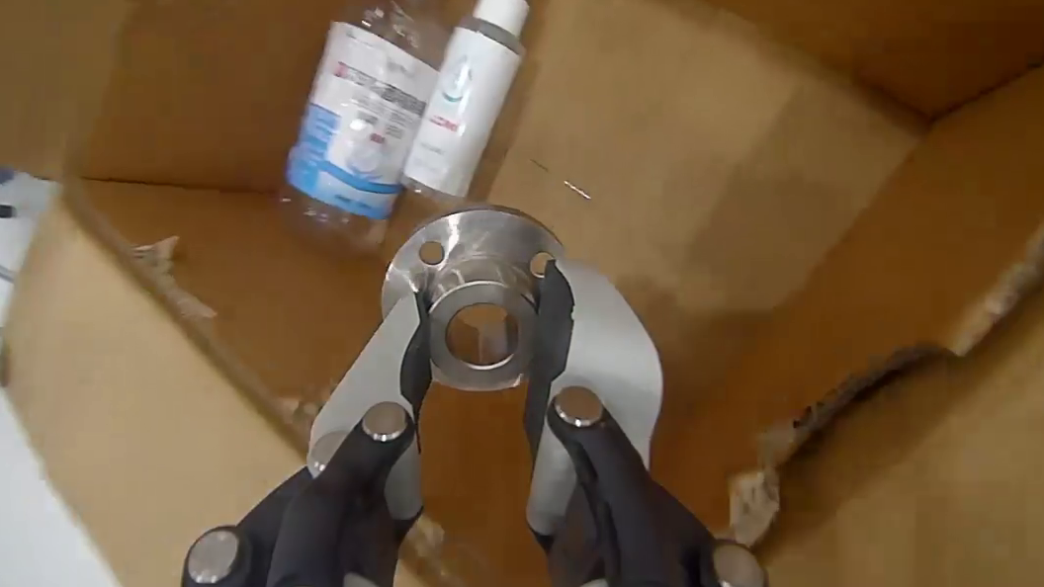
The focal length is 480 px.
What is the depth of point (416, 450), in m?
0.09
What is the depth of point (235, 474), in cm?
17.3
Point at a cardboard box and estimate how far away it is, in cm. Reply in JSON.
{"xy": [111, 1], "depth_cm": 18.5}
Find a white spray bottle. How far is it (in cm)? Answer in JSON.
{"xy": [484, 48], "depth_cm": 24.3}
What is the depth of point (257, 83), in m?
0.26
